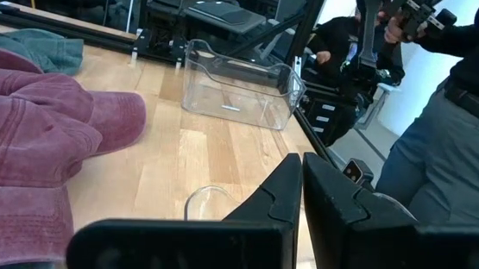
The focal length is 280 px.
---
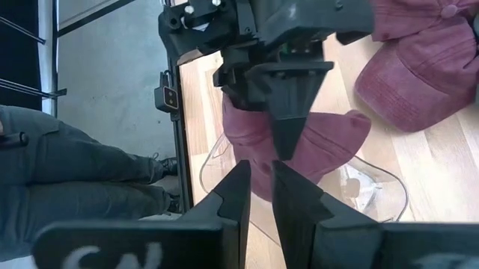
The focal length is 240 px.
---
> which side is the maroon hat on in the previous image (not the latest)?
Left.
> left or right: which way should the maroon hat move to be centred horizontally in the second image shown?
Left.
